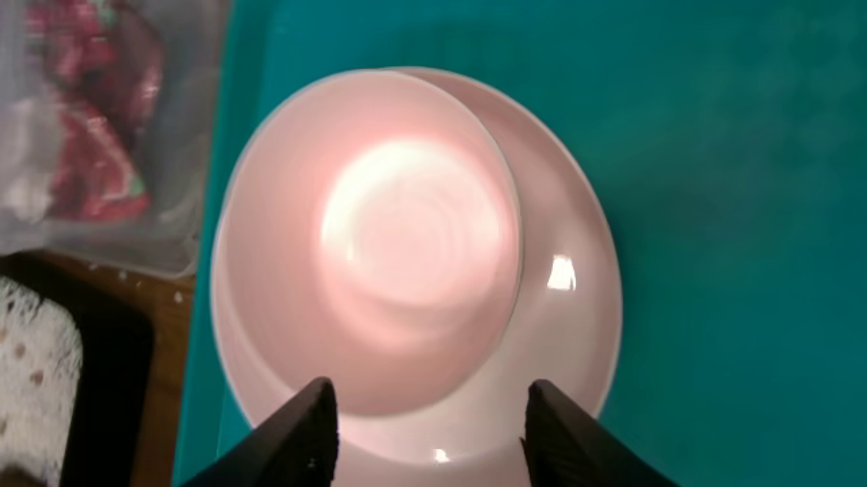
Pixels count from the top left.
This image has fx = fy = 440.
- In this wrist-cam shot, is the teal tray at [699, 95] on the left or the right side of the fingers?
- right
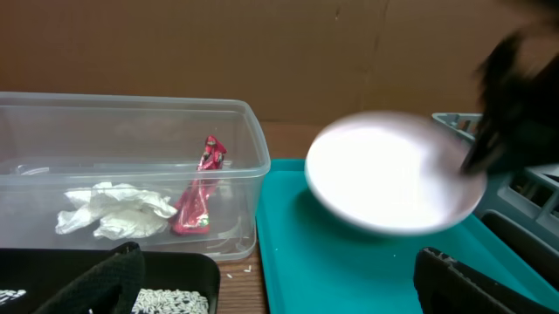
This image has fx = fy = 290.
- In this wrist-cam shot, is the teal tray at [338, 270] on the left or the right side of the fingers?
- right
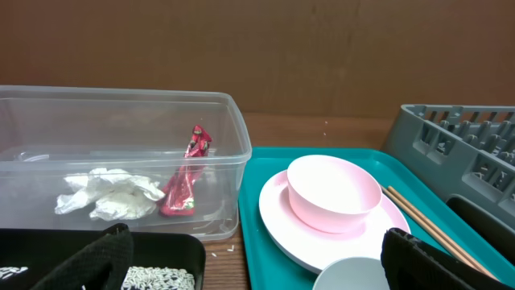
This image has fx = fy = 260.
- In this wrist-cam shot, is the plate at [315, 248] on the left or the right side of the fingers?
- right
